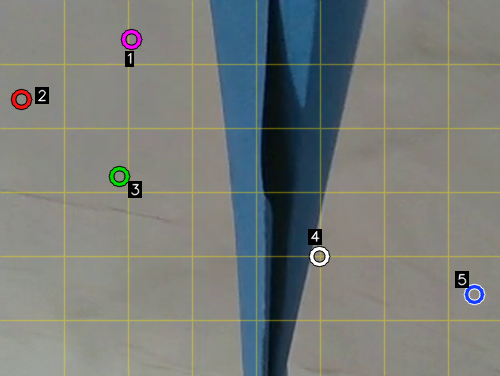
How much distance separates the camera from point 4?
That's 23.0 cm.
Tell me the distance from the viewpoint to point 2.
23.7 cm or so.
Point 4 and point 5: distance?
5.9 cm or so.
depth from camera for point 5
22.7 cm or so.
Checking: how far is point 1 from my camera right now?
That's 23.7 cm.
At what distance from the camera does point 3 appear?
23.4 cm, roughly.
